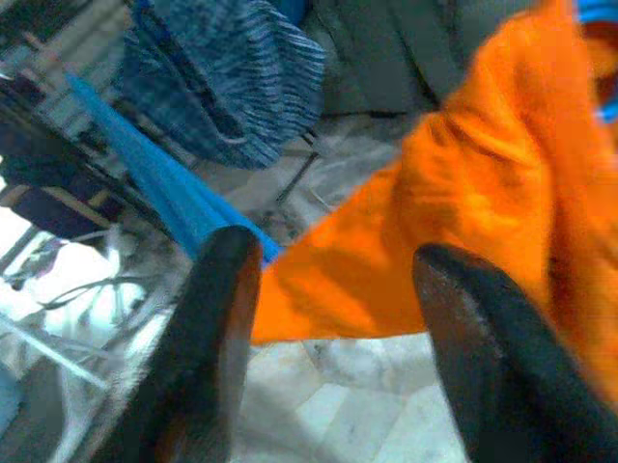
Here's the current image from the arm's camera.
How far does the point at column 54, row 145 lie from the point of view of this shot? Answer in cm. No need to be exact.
Roughly 102 centimeters.
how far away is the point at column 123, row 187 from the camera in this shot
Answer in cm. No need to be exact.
Roughly 108 centimeters.
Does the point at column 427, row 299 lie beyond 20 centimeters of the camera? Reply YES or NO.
NO.
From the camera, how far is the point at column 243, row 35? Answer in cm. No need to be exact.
Roughly 70 centimeters.
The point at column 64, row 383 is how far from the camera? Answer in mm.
Roughly 803 millimeters.
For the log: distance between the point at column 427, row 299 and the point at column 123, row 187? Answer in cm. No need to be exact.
Roughly 114 centimeters.
